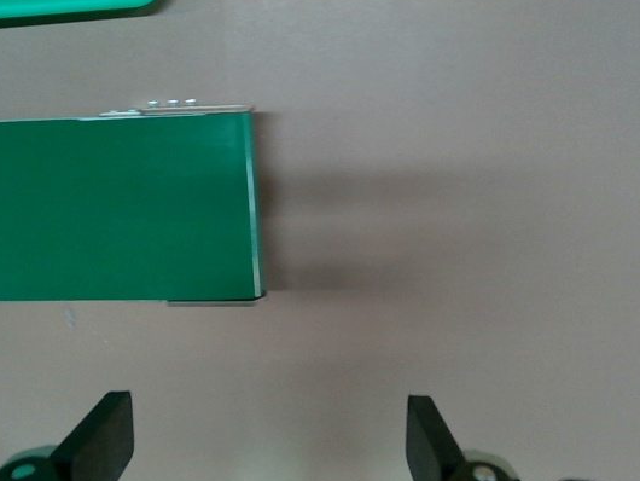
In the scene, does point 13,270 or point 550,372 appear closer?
point 13,270

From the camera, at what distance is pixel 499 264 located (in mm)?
441

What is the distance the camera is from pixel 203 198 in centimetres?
35.9

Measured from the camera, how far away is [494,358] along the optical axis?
0.474 metres

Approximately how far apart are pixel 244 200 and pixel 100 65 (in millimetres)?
180

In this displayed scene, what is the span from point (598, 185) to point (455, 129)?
137mm

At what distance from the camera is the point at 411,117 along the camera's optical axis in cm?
40.1

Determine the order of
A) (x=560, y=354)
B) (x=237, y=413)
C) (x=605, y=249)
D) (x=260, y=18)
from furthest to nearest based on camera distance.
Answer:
(x=237, y=413), (x=560, y=354), (x=605, y=249), (x=260, y=18)

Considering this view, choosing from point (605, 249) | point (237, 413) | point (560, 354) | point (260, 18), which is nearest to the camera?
point (260, 18)

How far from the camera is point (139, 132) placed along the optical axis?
1.120 feet

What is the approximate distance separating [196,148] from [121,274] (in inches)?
4.91

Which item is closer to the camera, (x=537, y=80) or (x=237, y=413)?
(x=537, y=80)

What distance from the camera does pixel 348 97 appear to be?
0.397 metres

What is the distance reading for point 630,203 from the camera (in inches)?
16.49

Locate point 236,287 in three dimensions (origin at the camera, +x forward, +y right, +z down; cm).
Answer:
(38.3, -6.9, 3.8)

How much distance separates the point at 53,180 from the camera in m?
0.354

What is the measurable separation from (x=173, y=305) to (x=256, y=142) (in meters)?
0.158

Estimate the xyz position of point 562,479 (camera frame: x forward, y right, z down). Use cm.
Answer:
(52.0, 26.6, 26.2)

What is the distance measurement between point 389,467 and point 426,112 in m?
0.381

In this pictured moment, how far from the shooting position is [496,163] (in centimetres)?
41.1

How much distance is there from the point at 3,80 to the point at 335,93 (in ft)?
0.962

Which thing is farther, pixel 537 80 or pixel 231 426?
pixel 231 426

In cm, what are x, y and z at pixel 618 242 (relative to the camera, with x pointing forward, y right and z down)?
(43.1, 27.2, 0.2)
